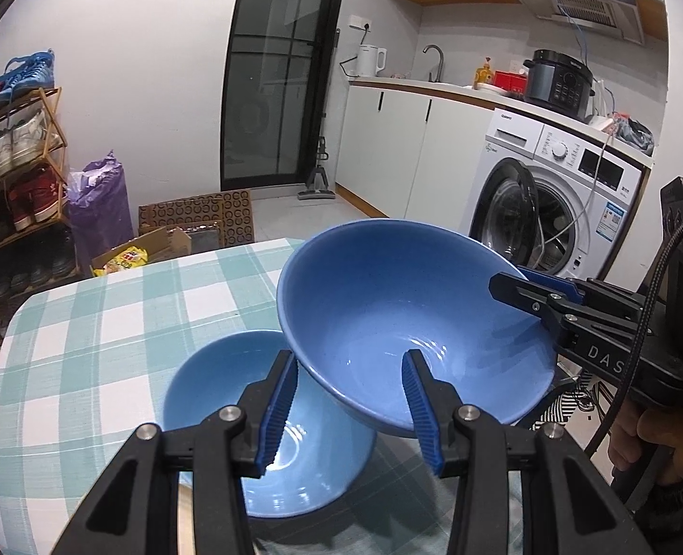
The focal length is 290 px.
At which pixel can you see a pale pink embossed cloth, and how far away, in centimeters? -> I can't answer that: there isn't a pale pink embossed cloth in the photo.
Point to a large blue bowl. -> x=401, y=317
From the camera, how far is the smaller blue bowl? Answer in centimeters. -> approximately 24.3 cm
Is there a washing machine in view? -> yes
